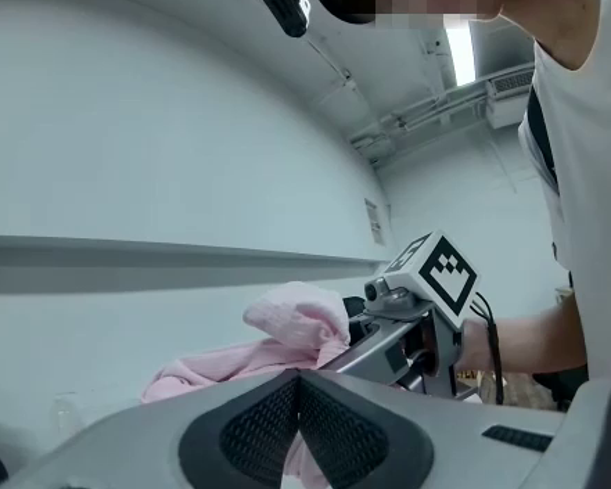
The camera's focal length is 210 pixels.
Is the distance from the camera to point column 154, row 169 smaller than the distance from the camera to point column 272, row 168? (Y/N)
Y.
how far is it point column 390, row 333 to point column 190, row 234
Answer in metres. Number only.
0.787
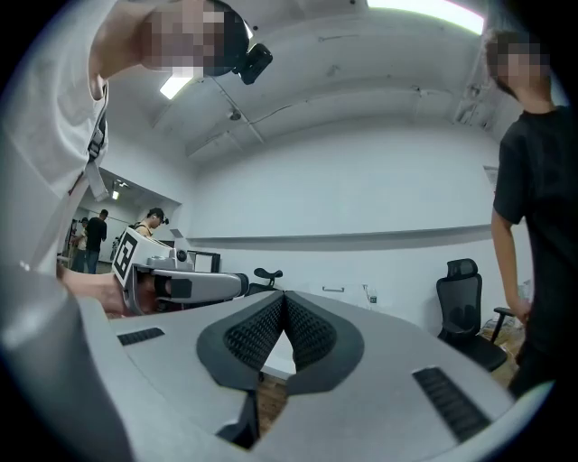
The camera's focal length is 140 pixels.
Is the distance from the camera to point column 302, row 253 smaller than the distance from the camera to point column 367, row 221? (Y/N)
N.
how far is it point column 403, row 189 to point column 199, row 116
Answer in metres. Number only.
3.034
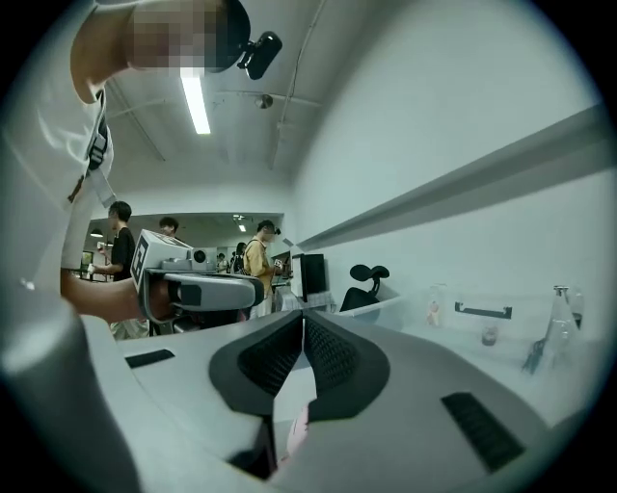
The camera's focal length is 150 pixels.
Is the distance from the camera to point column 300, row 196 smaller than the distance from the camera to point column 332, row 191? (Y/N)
N.
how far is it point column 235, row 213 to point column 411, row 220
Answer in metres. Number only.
2.742
